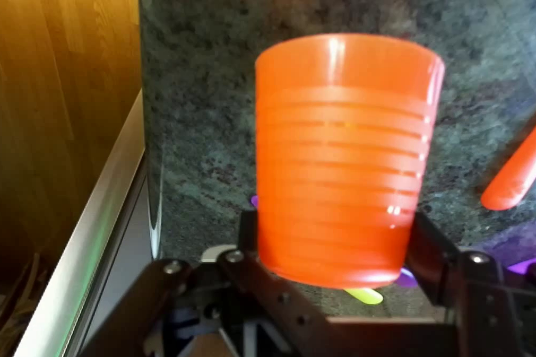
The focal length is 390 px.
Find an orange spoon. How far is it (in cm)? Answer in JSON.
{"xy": [527, 156], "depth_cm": 21.5}
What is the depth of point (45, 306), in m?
0.53
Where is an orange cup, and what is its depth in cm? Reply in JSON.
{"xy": [342, 158], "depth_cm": 12.7}
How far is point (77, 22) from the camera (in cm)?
121.4
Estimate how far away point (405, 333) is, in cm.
9.2
